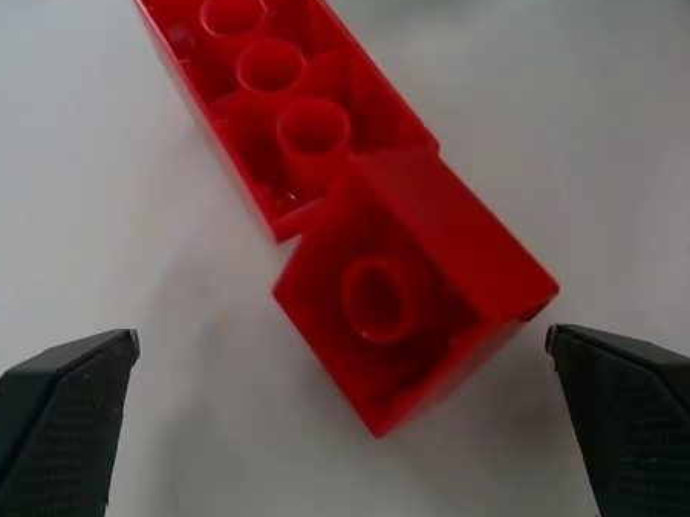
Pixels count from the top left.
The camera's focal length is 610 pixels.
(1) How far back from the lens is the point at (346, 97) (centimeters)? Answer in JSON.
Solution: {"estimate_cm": 11.5}
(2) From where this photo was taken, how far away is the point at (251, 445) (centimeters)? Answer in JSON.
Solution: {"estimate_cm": 10.9}
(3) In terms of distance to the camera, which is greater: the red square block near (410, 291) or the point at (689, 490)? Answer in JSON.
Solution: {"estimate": "red square block near (410, 291)"}
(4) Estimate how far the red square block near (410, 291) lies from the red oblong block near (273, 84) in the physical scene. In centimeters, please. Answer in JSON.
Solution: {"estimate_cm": 4.9}
